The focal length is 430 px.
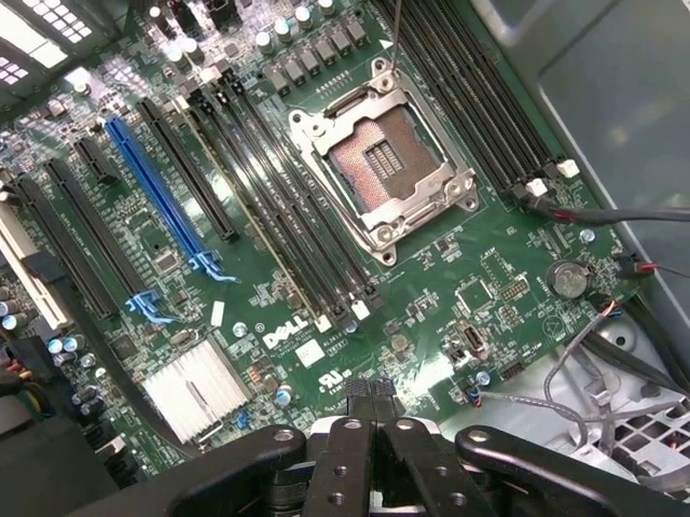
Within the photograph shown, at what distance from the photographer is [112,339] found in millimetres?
242

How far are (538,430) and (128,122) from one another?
305 millimetres

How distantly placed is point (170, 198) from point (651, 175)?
24.6 centimetres

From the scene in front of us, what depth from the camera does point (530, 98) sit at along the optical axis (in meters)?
0.242

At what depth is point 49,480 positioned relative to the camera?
0.186 m

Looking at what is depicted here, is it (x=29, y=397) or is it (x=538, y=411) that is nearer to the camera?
(x=29, y=397)

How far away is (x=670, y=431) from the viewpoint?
8.93 inches

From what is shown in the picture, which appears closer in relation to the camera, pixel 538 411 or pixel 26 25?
pixel 26 25

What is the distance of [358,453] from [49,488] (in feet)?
0.559

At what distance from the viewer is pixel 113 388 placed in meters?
0.240

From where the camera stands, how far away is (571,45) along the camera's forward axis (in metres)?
0.198

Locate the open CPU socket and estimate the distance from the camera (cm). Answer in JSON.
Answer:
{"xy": [377, 167], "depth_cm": 24.0}

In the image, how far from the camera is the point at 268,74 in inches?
9.47

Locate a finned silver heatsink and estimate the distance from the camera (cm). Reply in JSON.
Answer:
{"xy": [194, 388], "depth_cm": 23.3}

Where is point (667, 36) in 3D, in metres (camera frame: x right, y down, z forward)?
(0.120, -0.084, 0.156)

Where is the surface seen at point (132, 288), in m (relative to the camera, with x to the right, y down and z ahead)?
(-0.116, 0.013, 0.231)

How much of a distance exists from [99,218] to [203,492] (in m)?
0.206

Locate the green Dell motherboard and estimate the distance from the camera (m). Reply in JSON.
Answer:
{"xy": [431, 269], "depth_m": 0.242}

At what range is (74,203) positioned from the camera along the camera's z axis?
9.12 inches
